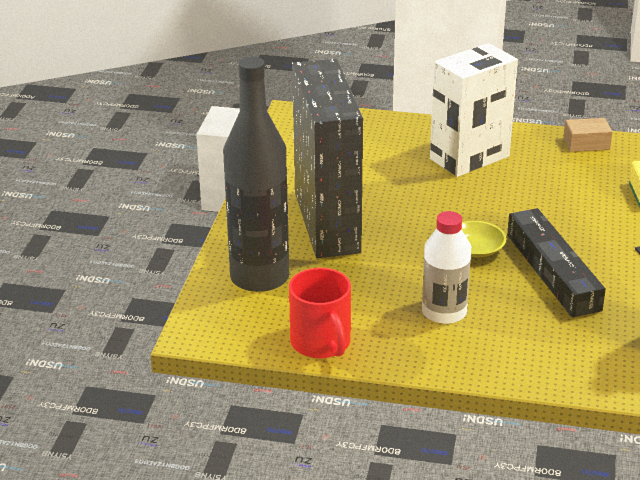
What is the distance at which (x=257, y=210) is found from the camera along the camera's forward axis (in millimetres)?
1615

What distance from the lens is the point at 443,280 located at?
1593mm

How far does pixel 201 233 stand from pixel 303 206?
1.658 metres

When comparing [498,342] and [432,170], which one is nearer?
[498,342]

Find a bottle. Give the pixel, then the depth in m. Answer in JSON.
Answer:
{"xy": [446, 270], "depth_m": 1.584}

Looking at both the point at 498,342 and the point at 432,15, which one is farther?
the point at 432,15

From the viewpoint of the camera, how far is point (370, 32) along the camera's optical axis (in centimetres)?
439.9

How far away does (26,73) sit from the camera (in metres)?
4.107

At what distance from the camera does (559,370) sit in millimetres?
1555

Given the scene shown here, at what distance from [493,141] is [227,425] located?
115.7cm

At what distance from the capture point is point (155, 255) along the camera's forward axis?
335.8 cm

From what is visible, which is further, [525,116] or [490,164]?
[525,116]

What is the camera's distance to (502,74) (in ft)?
6.099

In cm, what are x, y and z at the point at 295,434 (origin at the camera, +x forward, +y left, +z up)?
(281.6, 5.1, -40.8)

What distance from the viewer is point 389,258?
174.2cm

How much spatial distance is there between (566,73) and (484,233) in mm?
2490

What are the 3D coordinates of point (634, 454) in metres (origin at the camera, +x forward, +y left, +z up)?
(2.759, -0.647, -0.441)

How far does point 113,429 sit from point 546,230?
54.51 inches
